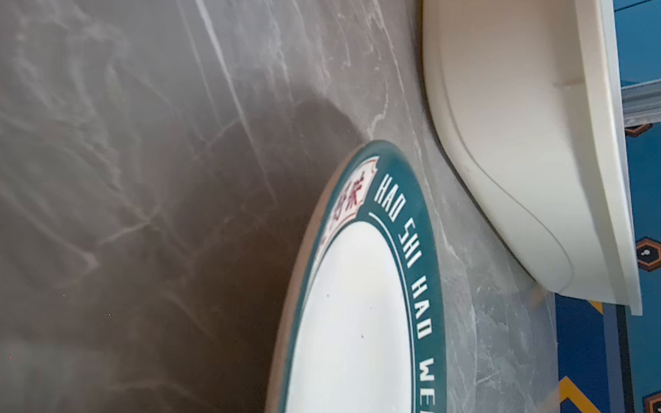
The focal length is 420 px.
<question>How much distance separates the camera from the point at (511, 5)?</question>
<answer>22.9 centimetres</answer>
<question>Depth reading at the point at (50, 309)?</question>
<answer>8.3 centimetres</answer>
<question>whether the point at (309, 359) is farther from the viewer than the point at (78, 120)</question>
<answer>Yes</answer>
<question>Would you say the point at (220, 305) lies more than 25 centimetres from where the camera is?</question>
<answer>No</answer>
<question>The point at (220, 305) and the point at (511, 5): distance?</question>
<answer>20.2 centimetres</answer>
